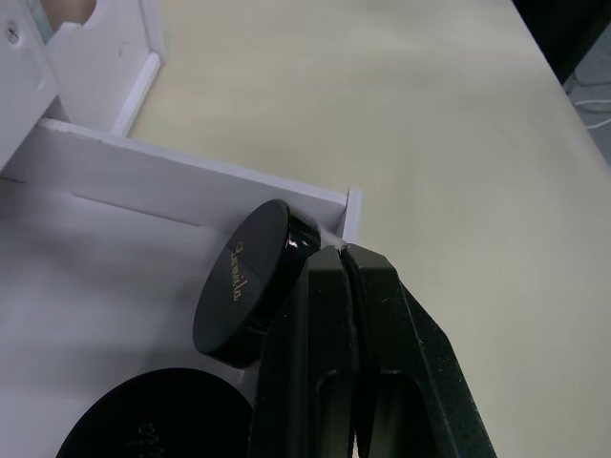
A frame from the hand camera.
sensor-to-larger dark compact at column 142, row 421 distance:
9.9 centimetres
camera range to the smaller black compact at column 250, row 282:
10.5 centimetres
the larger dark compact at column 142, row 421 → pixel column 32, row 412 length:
6.5 centimetres
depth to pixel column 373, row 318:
6.3 centimetres
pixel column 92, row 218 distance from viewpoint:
16.6 centimetres
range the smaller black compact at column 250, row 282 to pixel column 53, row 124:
9.9 centimetres
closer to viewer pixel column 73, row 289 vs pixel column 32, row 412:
Pixel column 32, row 412
